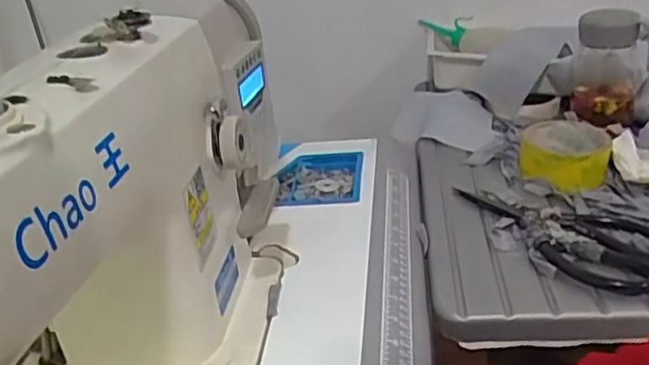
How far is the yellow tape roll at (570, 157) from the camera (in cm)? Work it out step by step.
Opposite edges: (519, 156), (610, 156)
Real size ≈ 9.7 cm
Size in the image = 610 - 519 = 91 px
Focal length ≈ 650 px
Distance from the camera = focal length × real size / size in the image = 650 × 9.7 / 91 = 69.3 cm
